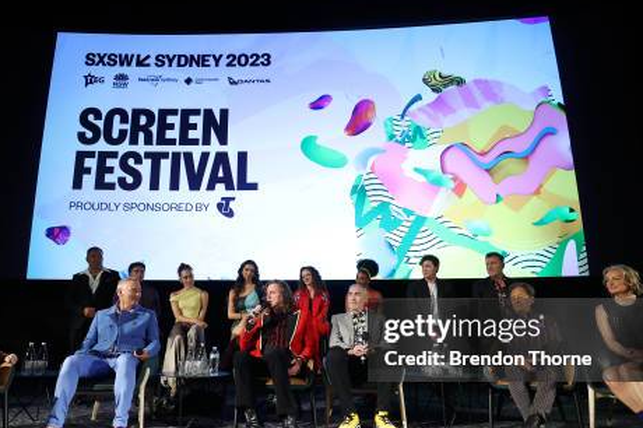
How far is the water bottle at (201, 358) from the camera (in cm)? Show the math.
Opposite edges: (202, 342), (202, 374)
Actual span ≈ 25.1 cm
Span in pixels = 374 - 342 = 32 px
Focal length ≈ 450 px
Depth = focal length × actual span / span in pixels = 450 × 25.1 / 32 = 353.0 cm
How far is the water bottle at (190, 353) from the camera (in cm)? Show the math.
Opposite edges: (192, 337), (188, 374)
Actual span ≈ 30.1 cm
Span in pixels = √((192 - 188)² + (374 - 337)²) = 37 px
Depth = focal length × actual span / span in pixels = 450 × 30.1 / 37 = 366.1 cm
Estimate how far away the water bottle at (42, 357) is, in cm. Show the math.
Opposite edges: (44, 342), (41, 373)
Actual span ≈ 26.5 cm
Span in pixels = √((44 - 41)² + (373 - 342)²) = 31 px
Depth = focal length × actual span / span in pixels = 450 × 26.5 / 31 = 384.7 cm
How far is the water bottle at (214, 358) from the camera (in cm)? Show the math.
Opposite edges: (214, 346), (214, 374)
Actual span ≈ 22.5 cm
Span in pixels = 374 - 346 = 28 px
Depth = focal length × actual span / span in pixels = 450 × 22.5 / 28 = 361.6 cm
